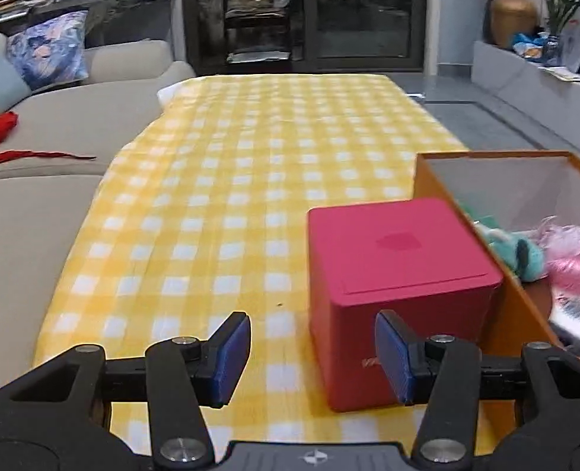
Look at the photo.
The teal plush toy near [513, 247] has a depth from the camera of 38.5 centimetres.
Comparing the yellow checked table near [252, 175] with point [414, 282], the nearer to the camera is point [414, 282].
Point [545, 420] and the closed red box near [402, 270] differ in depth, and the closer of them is point [545, 420].
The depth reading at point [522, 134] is 188.8 centimetres.
